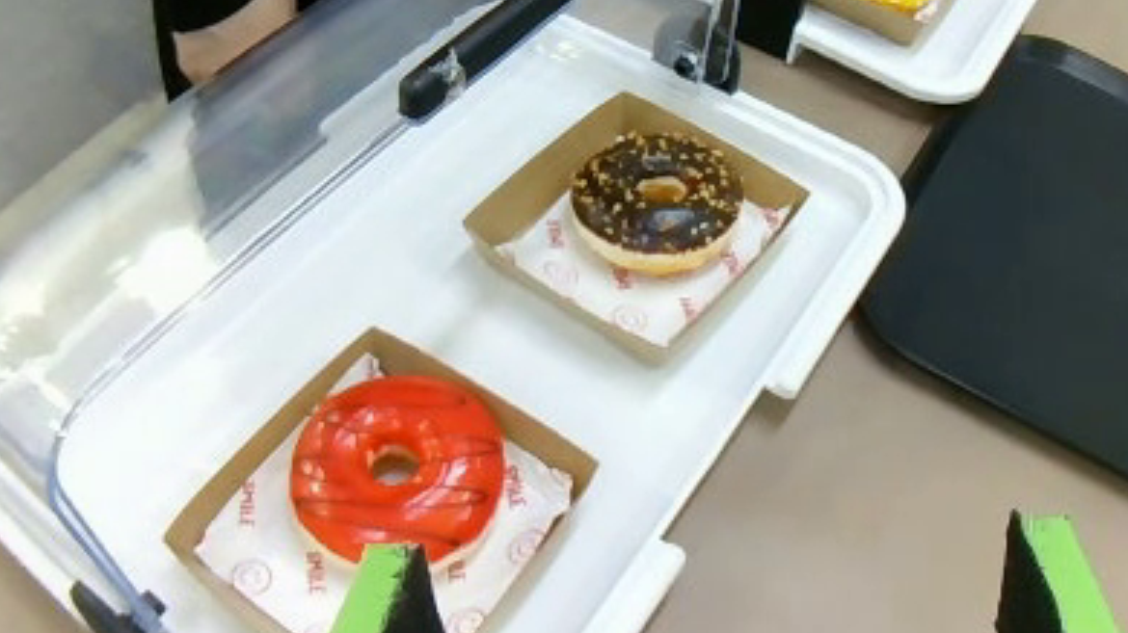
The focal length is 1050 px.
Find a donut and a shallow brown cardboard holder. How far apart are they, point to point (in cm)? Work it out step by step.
Donut: at (397, 463), depth ~ 43.7 cm
Shallow brown cardboard holder: at (539, 437), depth ~ 45.8 cm
Offset across the image ~ 6.1 cm
Depth offset = 45.8 - 43.7 = 2.1 cm
Distance = sqrt(offset across the image**2 + depth offset**2) = sqrt(6.1**2 + 2.1**2) = 6.5 cm
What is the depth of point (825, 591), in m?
0.452
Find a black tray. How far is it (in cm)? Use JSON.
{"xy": [1091, 261], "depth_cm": 60.9}
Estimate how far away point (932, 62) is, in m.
0.711
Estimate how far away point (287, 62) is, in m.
0.376
